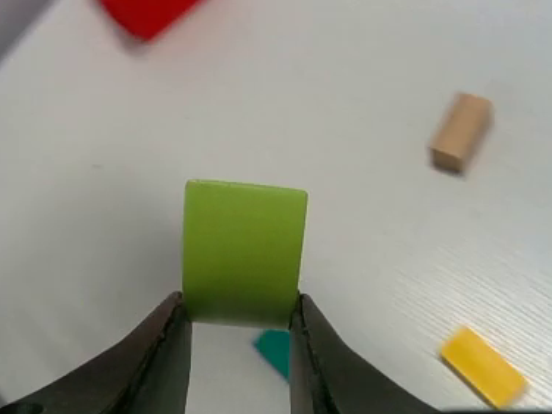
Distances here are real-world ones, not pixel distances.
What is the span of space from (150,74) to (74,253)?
0.200m

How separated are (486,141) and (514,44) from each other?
0.088 m

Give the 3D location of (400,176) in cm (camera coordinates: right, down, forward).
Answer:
(9.3, -2.2, 43.8)

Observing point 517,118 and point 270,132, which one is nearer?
point 517,118

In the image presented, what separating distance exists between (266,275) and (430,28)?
0.424 m

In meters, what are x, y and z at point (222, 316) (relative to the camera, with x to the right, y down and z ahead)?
(-0.012, 0.024, 0.125)

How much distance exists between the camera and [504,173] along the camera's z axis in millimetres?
409

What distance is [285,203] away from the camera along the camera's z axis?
0.118 meters

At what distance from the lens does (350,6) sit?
0.535 meters

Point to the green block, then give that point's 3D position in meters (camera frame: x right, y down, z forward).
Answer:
[244, 251], at (-0.007, 0.009, 0.119)

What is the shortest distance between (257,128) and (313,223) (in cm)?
11.3

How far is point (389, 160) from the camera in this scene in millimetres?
447

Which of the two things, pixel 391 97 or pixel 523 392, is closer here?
pixel 523 392

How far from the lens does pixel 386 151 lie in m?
0.452

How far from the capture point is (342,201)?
446 millimetres

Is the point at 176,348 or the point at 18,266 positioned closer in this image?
the point at 176,348

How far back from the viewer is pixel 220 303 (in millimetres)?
123

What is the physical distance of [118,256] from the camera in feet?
1.648
